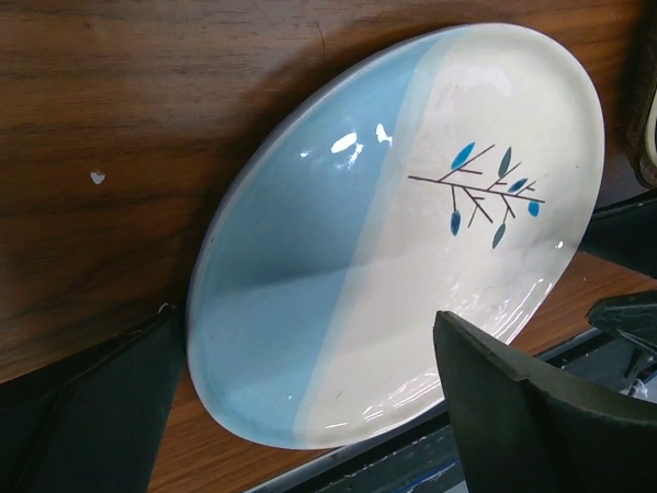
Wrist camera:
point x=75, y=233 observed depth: 120 mm.
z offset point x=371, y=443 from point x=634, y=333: 100 mm.
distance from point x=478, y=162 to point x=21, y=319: 166 mm.
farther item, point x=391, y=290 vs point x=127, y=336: Point x=391, y=290.
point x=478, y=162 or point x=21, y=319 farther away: Point x=478, y=162.
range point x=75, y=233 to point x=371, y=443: 238 mm.
